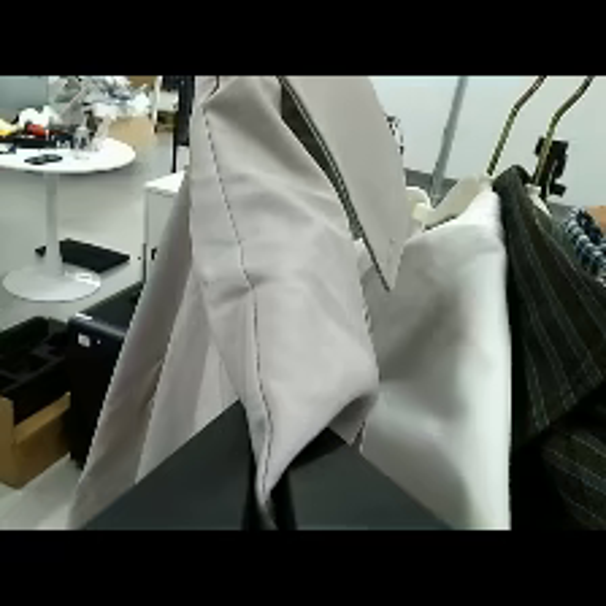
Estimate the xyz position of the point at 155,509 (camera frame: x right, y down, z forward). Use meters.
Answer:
(-0.019, 0.030, 0.107)

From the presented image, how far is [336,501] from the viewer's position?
0.101 m

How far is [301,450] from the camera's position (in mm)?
119

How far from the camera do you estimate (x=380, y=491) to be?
0.333 feet

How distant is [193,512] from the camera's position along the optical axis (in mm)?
105

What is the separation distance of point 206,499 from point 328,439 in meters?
0.030

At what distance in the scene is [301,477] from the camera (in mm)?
111

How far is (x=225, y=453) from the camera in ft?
0.414

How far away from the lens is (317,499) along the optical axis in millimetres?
103

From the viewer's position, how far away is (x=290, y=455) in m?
0.114

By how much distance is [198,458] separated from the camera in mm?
123

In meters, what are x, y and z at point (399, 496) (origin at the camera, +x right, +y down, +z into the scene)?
(0.022, 0.026, 0.100)

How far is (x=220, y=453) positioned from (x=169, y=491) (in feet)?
0.054

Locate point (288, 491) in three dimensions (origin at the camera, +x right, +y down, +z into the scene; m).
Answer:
(0.004, 0.027, 0.108)
